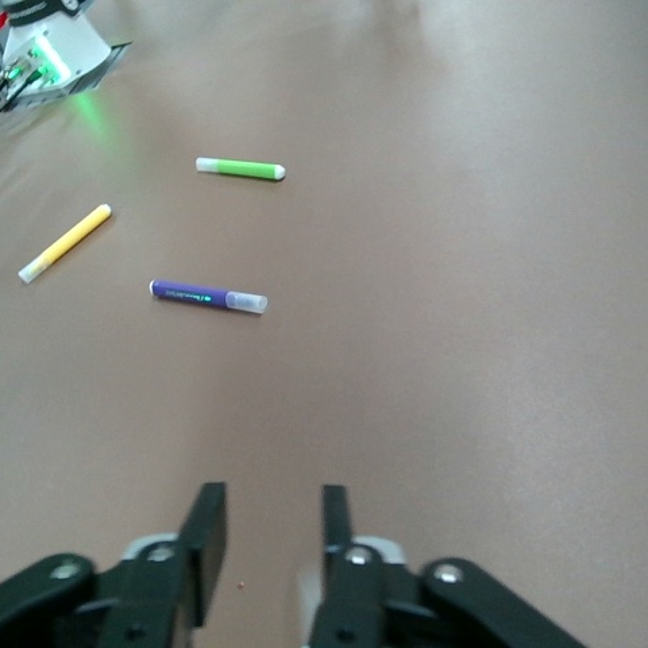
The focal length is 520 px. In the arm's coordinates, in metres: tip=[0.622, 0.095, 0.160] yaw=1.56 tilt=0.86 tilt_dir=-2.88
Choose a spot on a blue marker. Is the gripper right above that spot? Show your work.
Blue marker: at (219, 297)
Spot straight below the gripper: (380, 617)
Gap right in the picture ≈ -0.120 m
Gap up in the picture ≈ 0.266 m
Picture right, in the arm's axes = (cos(yaw), sin(yaw)) = (cos(1.56), sin(1.56)) = (0.011, 1.000)
Picture up, in the arm's axes = (-sin(yaw), cos(yaw)) = (-1.000, 0.011)
Move = gap right × picture right + gap up × picture up = -0.120 × (0.011, 1.000) + 0.266 × (-1.000, 0.011) = (-0.267, -0.117) m
New position = tip + move = (0.622, 0.095) + (-0.267, -0.117) = (0.355, -0.022) m
Distance to move = √((-0.267)² + (-0.117)²) = 0.292 m
Lined up (within 0.02 m)? 0.292 ≥ 0.02, so no
